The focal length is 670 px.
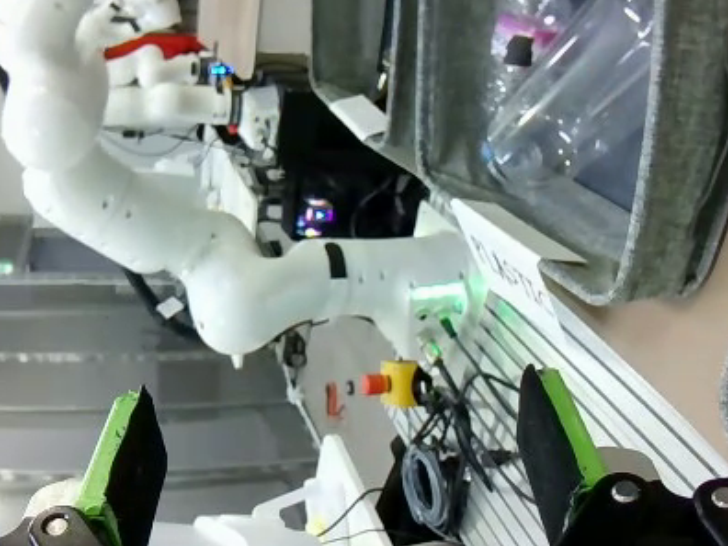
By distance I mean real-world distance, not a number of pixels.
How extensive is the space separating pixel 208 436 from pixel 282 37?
2511 mm

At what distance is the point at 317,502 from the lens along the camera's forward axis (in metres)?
1.23

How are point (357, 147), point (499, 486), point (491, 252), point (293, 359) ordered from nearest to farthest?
point (491, 252)
point (499, 486)
point (357, 147)
point (293, 359)

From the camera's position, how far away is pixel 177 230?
0.78 metres

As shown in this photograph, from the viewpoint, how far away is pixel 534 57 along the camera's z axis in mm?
526

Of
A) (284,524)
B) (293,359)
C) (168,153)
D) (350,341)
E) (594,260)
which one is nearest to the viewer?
(594,260)

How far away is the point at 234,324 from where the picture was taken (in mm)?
815

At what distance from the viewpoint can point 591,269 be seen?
0.45 meters

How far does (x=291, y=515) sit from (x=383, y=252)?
0.63 m

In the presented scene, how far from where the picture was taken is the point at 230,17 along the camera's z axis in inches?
76.49

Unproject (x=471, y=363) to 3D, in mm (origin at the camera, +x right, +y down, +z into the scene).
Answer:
(145, 121, 894)

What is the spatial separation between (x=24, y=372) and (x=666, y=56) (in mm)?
4177

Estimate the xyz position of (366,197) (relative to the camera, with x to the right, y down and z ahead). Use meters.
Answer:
(0.012, -0.294, 2.622)

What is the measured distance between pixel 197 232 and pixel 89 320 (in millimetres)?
3933

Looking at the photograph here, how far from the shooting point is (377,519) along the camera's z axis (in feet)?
3.38

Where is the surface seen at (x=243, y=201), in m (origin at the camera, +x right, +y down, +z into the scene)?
(-0.379, -0.225, 2.091)

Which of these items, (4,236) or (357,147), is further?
(4,236)

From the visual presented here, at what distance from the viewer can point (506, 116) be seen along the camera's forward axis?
574 mm

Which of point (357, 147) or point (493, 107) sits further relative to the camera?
point (357, 147)

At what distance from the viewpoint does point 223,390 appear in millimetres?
4133

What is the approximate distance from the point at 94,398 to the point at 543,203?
12.365 ft

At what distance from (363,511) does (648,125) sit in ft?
2.85

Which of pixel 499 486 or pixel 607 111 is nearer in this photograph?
pixel 607 111
